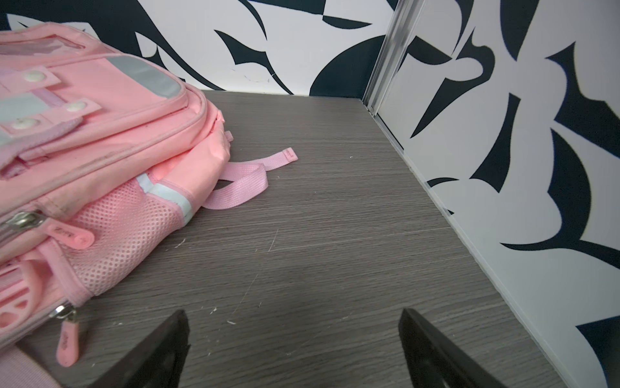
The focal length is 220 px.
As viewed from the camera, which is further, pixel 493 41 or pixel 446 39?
pixel 446 39

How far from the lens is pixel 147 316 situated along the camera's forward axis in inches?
6.78

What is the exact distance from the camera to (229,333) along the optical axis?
0.174m

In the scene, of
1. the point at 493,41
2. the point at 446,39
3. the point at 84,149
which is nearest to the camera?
the point at 84,149

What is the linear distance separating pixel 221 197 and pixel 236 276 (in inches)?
3.37

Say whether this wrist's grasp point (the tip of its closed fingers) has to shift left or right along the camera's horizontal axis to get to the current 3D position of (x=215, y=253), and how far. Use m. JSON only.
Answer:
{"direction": "left", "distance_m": 0.079}

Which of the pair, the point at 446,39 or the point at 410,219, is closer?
the point at 410,219

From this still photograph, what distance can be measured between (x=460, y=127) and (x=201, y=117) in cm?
37.3

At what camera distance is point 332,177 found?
31.0 cm

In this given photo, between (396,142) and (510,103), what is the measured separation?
0.194 m

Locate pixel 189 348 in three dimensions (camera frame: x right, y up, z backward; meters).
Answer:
(-0.039, -0.053, -0.080)

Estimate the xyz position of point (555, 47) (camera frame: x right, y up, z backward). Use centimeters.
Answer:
(28.1, 15.1, -23.7)

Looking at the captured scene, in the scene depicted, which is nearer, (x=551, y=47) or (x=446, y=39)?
(x=551, y=47)

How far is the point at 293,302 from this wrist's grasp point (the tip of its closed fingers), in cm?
10.9

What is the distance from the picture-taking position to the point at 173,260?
202 millimetres

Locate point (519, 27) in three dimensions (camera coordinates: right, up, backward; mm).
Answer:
(270, 190, -264)

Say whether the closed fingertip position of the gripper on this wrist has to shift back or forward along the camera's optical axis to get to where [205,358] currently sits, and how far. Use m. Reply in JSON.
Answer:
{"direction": "forward", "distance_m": 0.067}

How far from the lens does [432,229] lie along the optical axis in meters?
0.278

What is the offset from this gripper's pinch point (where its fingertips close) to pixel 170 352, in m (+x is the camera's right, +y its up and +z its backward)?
(-0.039, 0.004, 0.025)

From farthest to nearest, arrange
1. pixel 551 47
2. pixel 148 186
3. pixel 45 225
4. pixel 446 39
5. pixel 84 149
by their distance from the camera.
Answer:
pixel 446 39
pixel 551 47
pixel 148 186
pixel 84 149
pixel 45 225

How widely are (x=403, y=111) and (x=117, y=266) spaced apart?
0.496m

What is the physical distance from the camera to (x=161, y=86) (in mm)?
227

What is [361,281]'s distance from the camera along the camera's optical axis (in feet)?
0.715

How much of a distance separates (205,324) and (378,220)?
213 millimetres

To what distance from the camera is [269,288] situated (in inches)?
7.86

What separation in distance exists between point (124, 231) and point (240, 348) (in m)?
0.124

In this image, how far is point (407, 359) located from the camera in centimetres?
8.9
